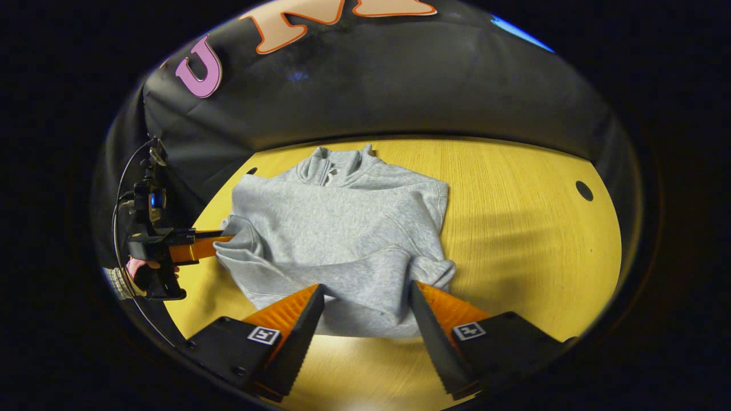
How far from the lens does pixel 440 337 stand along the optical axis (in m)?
0.064

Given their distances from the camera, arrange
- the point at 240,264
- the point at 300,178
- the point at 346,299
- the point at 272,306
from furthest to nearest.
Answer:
the point at 300,178
the point at 240,264
the point at 346,299
the point at 272,306

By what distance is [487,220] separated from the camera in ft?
0.632

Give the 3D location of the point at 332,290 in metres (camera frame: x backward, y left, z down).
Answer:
(-0.144, 0.029, 0.079)

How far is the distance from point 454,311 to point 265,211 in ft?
0.937

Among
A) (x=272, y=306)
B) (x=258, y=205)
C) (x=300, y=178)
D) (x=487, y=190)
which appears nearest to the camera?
(x=272, y=306)

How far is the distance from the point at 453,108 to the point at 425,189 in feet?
0.713

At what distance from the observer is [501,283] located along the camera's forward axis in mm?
140

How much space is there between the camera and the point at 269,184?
11.28 inches

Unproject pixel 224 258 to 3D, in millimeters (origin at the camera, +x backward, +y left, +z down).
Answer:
(-169, 176, 69)

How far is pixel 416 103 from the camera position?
28.6 centimetres

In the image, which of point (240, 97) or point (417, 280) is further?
point (240, 97)

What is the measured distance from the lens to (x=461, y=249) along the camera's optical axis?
0.181 meters

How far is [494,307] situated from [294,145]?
1.929 feet

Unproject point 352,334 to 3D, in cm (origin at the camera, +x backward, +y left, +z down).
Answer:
(-12.2, 1.2, 12.0)

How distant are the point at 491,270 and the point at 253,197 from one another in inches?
14.21

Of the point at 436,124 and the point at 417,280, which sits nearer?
the point at 417,280

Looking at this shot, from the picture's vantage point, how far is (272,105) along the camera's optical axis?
338 mm

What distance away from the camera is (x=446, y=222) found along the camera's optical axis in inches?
8.25

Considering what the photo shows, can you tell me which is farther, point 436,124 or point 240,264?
point 436,124

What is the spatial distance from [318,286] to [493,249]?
7.41 inches

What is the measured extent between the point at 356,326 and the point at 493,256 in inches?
6.45

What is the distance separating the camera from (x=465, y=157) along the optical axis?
27.4 centimetres
